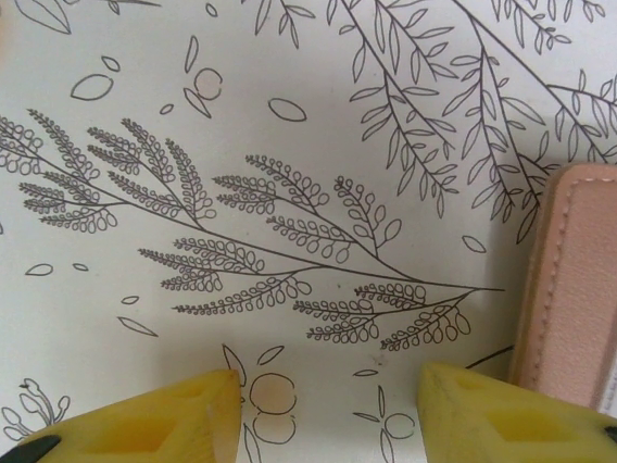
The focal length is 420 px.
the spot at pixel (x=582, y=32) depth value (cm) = 8
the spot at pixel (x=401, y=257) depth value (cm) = 9
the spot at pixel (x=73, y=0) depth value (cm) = 8
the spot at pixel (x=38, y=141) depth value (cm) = 9
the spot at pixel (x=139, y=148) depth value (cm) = 9
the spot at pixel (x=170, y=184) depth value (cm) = 9
